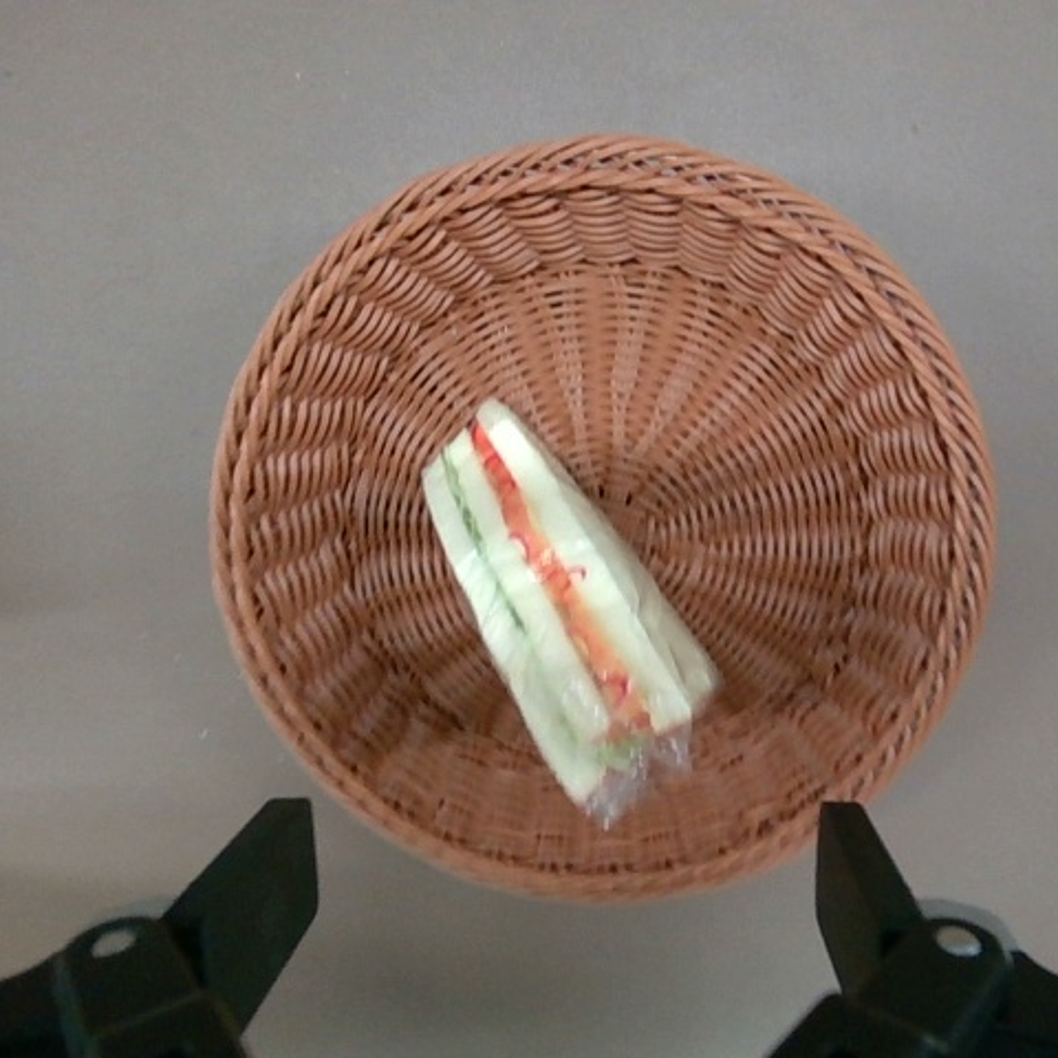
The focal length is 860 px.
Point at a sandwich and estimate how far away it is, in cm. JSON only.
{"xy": [567, 607], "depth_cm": 28.1}
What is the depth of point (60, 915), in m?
0.41
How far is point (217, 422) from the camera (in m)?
0.36
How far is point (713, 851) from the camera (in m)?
0.35
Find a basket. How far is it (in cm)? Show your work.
Location: (807, 486)
Edges: (330, 246), (874, 790)
Span in the image = √((874 - 330)² + (790 - 246)²) = 769 px
Physical span ≈ 28.8 cm
Distance from the camera = focal length × physical span / span in the image = 860 × 28.8 / 769 = 32.2 cm
